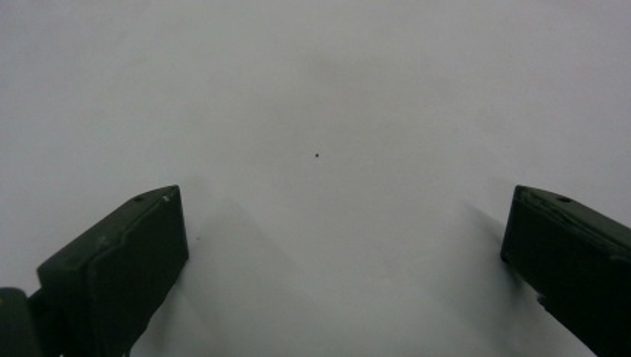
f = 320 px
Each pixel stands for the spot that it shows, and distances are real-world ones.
Measured point to point, the spot at pixel (198, 308) and the spot at pixel (253, 275) are 0.7 inches apart.
Of the spot at pixel (335, 240) and the spot at pixel (30, 91), the one in front from the camera's view is the spot at pixel (335, 240).
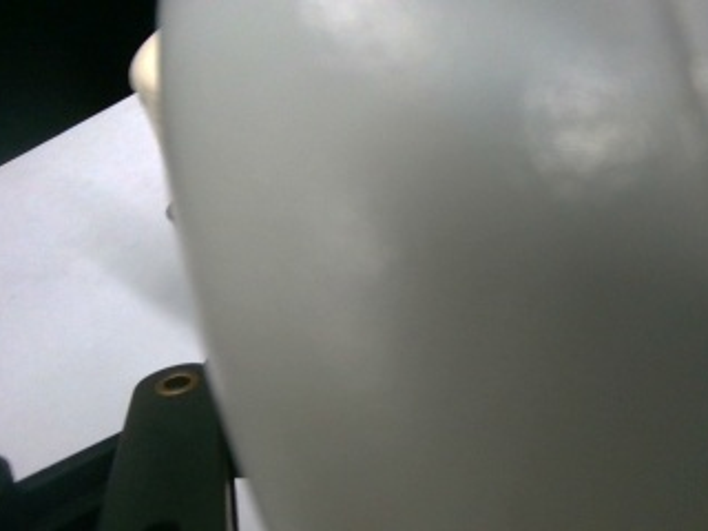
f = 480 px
Measured point to point, the spot at pixel (162, 184) and the spot at pixel (60, 167) are 4.2 inches apart.
Of the spot at pixel (167, 332) and the spot at pixel (45, 167), the one in front from the camera's view is the spot at pixel (167, 332).
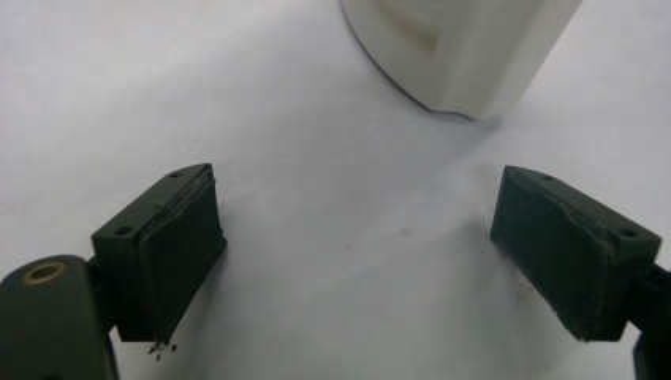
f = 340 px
Measured point to point, the spot at pixel (271, 358) and the spot at pixel (216, 92) are 3.6 inches apart.
Of the spot at pixel (578, 296) and the spot at pixel (296, 238), the one in front from the camera's view is the spot at pixel (578, 296).
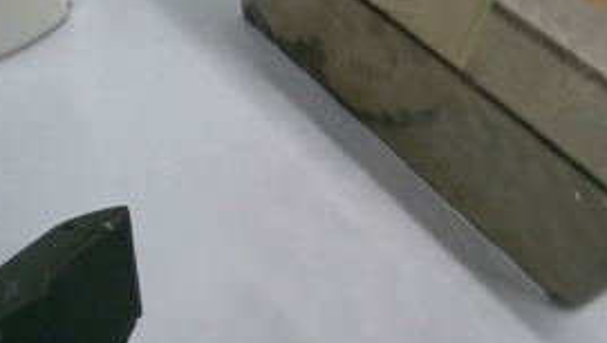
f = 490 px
Measured point to point, the spot at pixel (406, 209) and the spot at pixel (579, 335) are 3.8 inches apart.
Of the spot at pixel (460, 86) and the spot at pixel (21, 180), the one in front from the camera's view is the spot at pixel (460, 86).
